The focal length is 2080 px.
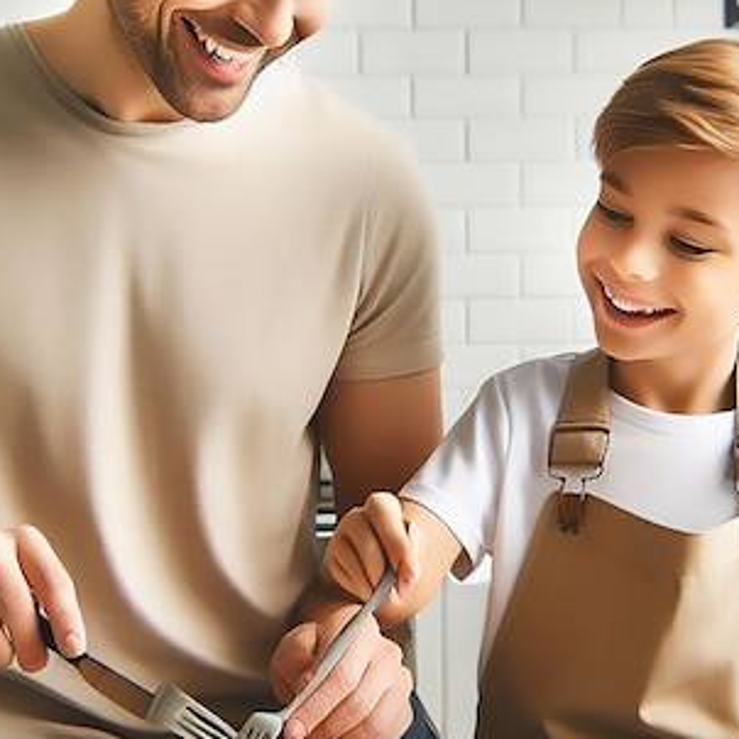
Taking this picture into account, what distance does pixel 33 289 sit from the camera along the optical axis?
203 centimetres

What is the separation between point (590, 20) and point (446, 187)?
16.4 inches

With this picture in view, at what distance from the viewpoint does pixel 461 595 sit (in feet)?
10.8

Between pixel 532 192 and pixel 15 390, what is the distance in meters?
2.08

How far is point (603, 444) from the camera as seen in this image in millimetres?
2060

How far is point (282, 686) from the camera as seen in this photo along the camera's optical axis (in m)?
1.89

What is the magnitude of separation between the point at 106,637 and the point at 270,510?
0.68 ft

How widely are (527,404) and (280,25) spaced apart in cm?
48

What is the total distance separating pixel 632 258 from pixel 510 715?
47 cm

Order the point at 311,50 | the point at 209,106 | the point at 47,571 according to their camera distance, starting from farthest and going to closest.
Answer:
1. the point at 311,50
2. the point at 209,106
3. the point at 47,571

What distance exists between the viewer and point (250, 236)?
6.87 feet

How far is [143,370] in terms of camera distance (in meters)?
2.06

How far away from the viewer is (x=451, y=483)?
2.10 m

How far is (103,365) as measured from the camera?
80.4 inches

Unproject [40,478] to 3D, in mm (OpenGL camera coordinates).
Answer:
(-320, -106, -2032)

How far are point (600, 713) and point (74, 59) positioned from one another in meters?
0.83

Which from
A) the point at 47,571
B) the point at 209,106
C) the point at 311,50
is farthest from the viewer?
the point at 311,50

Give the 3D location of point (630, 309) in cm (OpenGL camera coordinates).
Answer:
(25, 6, -200)

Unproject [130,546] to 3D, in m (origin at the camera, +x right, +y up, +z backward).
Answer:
(-0.23, -0.17, -2.04)

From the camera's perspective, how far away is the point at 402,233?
84.8 inches

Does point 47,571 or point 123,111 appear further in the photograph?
point 123,111

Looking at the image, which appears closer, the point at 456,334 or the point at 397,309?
the point at 397,309

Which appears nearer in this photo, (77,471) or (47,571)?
(47,571)
